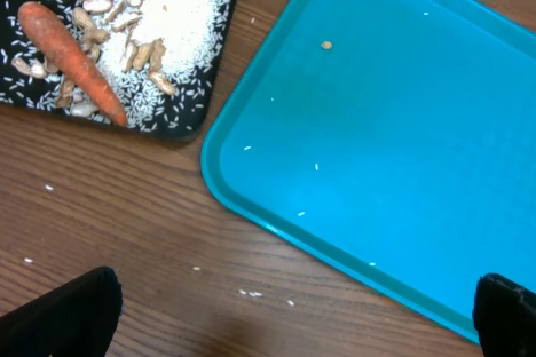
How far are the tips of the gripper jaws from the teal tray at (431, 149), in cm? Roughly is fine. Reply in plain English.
Straight-line range from the fingertips to the teal tray at (431, 149): 29 centimetres.
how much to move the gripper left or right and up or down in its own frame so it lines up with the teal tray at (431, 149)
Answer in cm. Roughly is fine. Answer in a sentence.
The gripper should go 12 centimetres to the right and 8 centimetres down.
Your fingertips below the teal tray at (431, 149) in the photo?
Yes.
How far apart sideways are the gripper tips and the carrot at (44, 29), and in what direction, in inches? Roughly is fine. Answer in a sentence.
The arm's lateral step to align the jaws with the carrot at (44, 29) is 8 inches to the left.
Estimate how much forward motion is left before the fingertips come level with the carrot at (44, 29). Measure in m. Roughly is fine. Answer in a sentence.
The fingertips would draw even with the carrot at (44, 29) after a forward move of 0.23 metres.
